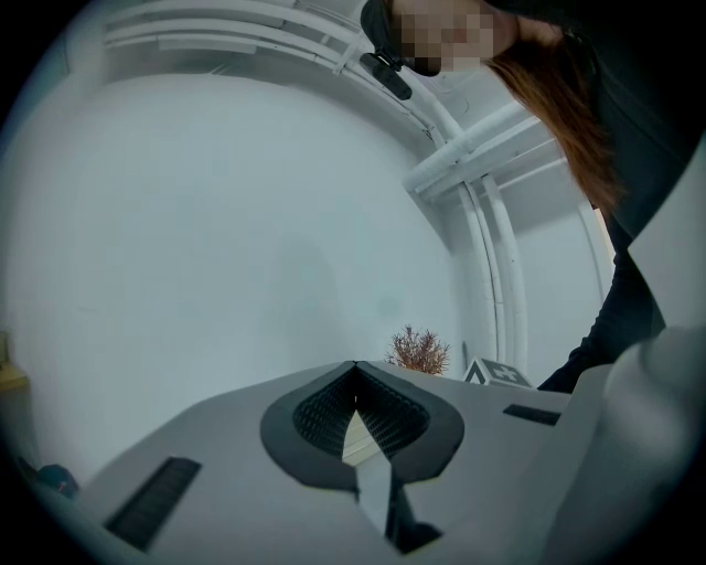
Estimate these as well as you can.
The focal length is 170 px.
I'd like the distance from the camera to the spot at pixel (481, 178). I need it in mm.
It's 900 millimetres away.
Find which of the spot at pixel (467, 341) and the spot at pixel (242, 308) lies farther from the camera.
It would be the spot at pixel (467, 341).
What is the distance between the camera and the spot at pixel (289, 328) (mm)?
Close to 571 millimetres.
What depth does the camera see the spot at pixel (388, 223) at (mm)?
Its depth is about 943 millimetres.
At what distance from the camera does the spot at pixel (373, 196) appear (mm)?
Roughly 918 millimetres.
